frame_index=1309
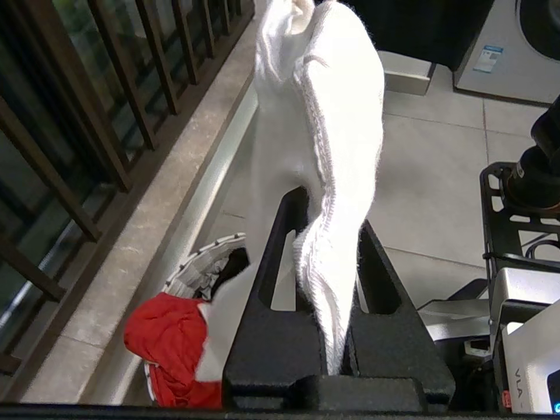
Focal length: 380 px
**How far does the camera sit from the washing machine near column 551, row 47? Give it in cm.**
122.0 centimetres

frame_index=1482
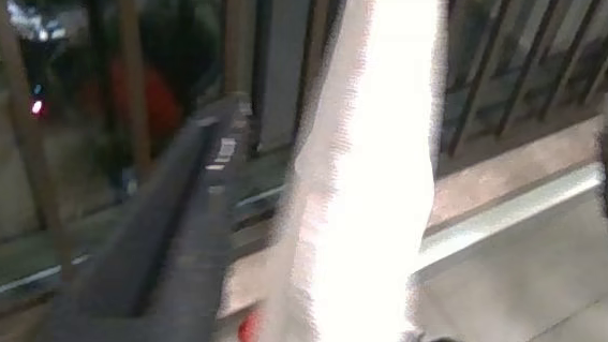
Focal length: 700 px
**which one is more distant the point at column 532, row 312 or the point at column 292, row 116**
the point at column 532, row 312

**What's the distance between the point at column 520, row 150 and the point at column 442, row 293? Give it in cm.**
37.1 centimetres

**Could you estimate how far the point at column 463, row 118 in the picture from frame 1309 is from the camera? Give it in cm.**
140.7 centimetres

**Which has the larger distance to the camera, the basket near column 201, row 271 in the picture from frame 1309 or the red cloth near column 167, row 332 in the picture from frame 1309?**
the basket

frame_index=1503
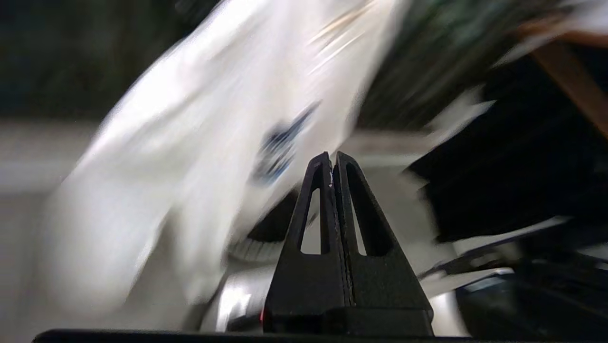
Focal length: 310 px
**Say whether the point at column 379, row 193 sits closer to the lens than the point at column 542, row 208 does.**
no

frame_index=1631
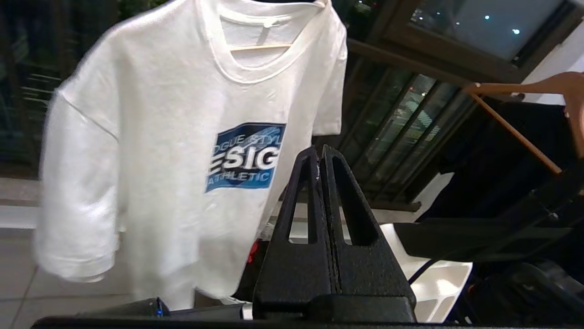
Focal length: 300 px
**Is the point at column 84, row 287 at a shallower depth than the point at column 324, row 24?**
no

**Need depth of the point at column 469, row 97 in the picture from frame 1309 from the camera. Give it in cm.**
147.7 centimetres

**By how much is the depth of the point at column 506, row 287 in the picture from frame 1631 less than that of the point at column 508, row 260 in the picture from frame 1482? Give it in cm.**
110.7 centimetres

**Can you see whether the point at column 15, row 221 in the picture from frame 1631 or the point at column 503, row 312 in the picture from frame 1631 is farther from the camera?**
the point at column 15, row 221 in the picture from frame 1631

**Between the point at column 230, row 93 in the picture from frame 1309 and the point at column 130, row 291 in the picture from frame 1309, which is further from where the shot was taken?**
the point at column 230, row 93 in the picture from frame 1309

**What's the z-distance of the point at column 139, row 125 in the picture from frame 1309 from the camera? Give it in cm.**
81.9 centimetres

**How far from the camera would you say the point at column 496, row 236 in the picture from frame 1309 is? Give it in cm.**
68.4 centimetres

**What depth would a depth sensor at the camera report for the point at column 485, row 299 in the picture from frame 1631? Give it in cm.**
57.6 centimetres

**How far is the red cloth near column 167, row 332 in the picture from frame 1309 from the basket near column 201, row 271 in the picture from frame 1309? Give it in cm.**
15.2 centimetres

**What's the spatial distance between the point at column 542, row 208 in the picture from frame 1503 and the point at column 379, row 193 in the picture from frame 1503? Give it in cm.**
95.9 centimetres

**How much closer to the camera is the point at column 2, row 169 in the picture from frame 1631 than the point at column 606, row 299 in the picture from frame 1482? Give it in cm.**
58.6 centimetres

